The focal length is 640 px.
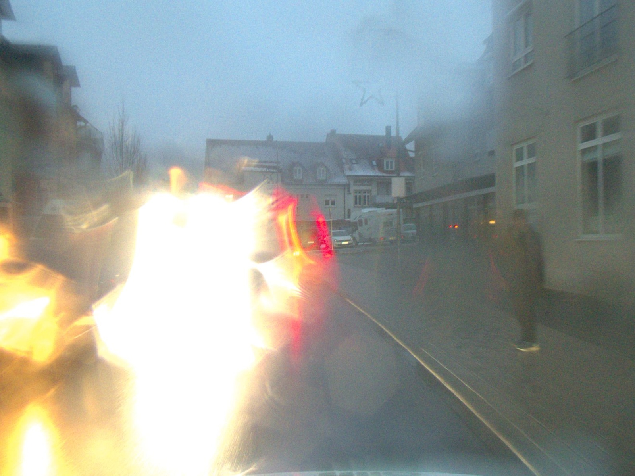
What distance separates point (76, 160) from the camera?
1491 inches

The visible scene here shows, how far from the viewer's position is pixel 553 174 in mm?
14988

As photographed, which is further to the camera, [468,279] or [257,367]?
[468,279]

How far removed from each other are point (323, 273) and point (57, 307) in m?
12.1

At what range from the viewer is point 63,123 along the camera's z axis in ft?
115

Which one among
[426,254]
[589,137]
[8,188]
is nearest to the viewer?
[589,137]

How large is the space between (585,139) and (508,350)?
24.8 feet

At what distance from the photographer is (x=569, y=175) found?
46.7ft

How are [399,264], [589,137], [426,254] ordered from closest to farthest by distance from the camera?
[589,137]
[399,264]
[426,254]

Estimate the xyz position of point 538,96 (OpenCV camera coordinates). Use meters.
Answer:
(5.42, -3.32, 15.55)

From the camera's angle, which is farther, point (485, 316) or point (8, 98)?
point (8, 98)

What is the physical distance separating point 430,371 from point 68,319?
14.4ft

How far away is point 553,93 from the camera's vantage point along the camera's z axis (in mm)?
14877

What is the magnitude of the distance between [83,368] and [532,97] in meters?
12.5

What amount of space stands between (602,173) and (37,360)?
13.4 m

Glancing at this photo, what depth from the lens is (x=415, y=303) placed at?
45.1 ft

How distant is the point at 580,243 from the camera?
13.8m

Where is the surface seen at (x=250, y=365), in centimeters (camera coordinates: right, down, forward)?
(-82, 149, 790)

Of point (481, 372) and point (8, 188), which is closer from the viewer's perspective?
point (481, 372)

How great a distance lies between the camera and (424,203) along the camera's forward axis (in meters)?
39.1

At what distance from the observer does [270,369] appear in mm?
7665

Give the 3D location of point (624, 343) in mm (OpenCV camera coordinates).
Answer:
(3925, 1285, 8079)

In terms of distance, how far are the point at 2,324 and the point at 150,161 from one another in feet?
83.3
